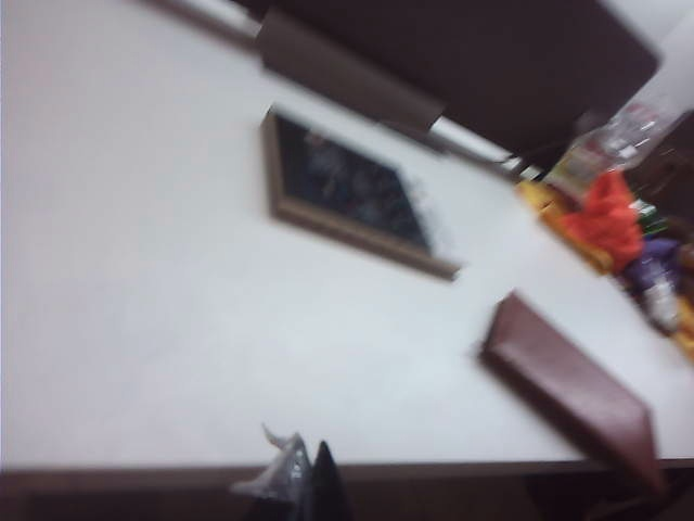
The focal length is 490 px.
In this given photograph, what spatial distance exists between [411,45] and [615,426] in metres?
0.656

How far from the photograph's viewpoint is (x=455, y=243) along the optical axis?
668 mm

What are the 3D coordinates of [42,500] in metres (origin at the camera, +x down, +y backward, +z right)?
(0.115, -0.236, -0.151)

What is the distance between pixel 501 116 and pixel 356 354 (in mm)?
769

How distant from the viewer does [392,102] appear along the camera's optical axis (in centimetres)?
89.4

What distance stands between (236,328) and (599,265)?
0.825 m

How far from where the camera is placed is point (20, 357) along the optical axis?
0.254 meters

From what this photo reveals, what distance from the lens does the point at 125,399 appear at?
0.270 meters

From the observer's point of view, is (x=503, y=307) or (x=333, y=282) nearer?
(x=333, y=282)

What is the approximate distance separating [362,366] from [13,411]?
232mm

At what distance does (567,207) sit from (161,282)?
3.011ft

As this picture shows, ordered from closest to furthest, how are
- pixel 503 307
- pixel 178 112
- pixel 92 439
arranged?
1. pixel 92 439
2. pixel 178 112
3. pixel 503 307

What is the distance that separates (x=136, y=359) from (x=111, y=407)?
33 mm

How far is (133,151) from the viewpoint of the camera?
41.7cm

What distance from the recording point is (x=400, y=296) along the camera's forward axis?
498mm

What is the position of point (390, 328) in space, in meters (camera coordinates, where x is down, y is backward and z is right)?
(0.061, -0.451, 0.032)

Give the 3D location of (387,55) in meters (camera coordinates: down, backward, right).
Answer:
(-0.354, -0.849, 0.054)

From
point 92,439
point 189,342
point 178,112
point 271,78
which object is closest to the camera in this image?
point 92,439

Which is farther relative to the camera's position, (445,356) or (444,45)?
(444,45)

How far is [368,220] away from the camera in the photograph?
0.520 m

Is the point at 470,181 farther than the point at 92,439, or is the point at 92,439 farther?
the point at 470,181

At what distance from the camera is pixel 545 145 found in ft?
3.558

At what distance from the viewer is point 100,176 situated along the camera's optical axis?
376 millimetres
